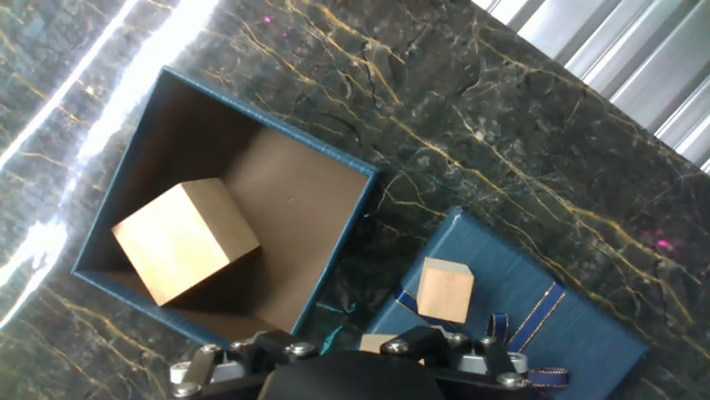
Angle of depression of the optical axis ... 82°
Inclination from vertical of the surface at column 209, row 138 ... 88°
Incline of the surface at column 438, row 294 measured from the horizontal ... 3°
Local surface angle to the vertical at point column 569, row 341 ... 89°
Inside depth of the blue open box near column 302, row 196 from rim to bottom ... 6.7 cm
